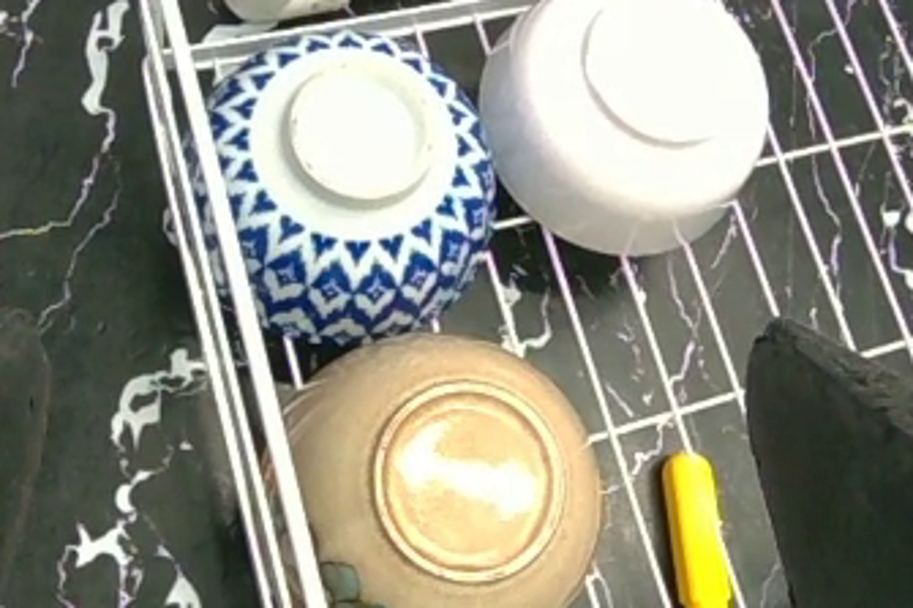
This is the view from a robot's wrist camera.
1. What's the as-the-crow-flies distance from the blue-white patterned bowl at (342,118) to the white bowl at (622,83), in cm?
About 10.1 cm apart.
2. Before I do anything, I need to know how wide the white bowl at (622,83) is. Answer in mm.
I'd estimate 101 mm.
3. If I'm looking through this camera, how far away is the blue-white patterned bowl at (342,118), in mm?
Its depth is about 380 mm.
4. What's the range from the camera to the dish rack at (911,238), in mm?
Roughly 528 mm.
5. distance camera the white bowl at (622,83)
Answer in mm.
Roughly 409 mm.
